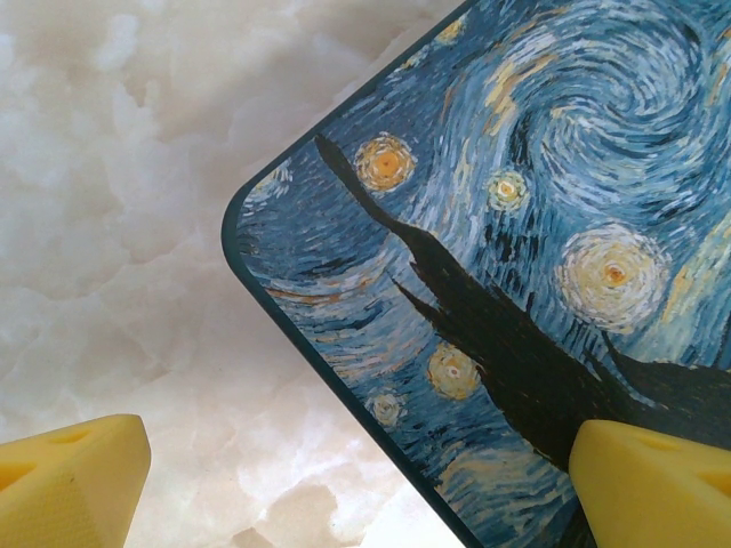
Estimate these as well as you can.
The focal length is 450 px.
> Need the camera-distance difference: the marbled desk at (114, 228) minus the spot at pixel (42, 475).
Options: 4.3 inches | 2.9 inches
4.3 inches
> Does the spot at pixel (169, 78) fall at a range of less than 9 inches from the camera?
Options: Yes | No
Yes
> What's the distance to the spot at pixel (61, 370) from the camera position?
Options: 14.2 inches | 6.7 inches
6.7 inches
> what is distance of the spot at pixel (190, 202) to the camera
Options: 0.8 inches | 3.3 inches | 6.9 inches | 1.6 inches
6.9 inches
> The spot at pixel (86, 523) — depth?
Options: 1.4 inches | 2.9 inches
2.9 inches
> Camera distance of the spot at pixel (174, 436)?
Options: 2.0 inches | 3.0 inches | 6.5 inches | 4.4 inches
6.5 inches
